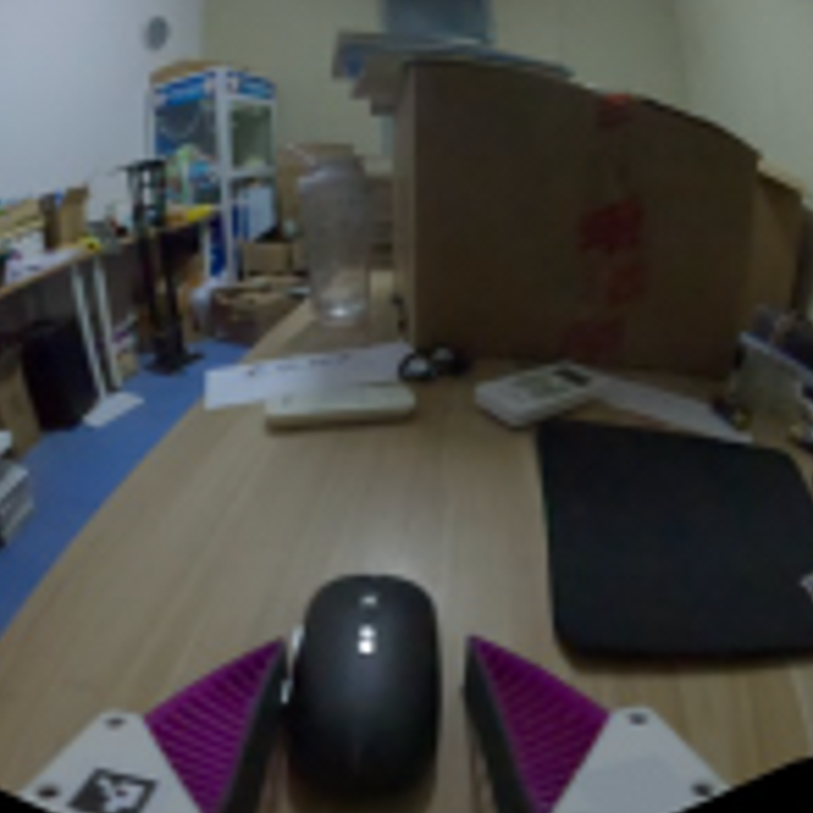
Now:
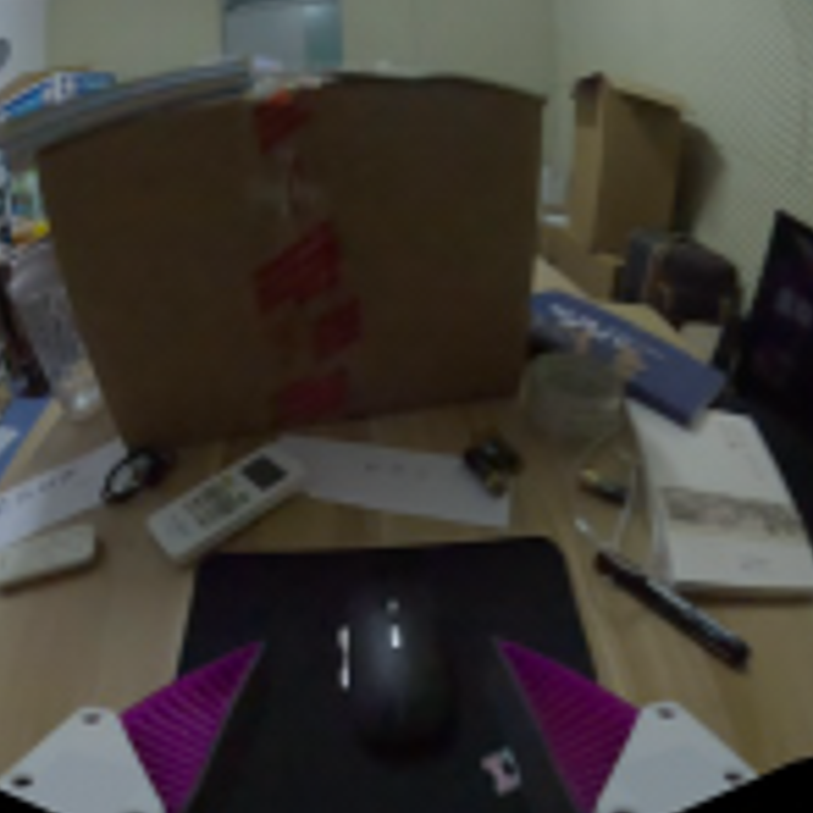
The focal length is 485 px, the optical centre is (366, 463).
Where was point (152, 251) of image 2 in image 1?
[506, 171]
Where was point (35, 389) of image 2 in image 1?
[165, 365]
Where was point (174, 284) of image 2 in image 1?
[518, 203]
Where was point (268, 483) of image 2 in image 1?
[580, 383]
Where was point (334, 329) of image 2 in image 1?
[626, 280]
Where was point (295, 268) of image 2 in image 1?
[610, 221]
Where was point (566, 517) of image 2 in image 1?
[787, 454]
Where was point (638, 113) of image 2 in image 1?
[769, 195]
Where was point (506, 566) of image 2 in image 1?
[768, 466]
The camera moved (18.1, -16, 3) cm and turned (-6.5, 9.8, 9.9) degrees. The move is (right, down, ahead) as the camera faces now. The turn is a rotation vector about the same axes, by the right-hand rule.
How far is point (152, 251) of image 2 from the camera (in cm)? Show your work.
In image 1: (506, 171)
Lens distortion: too large to triangulate
Depth ≈ 32.4 cm
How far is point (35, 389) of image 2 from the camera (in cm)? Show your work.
In image 1: (165, 365)
Lens distortion: too large to triangulate
Depth ≈ 210.2 cm
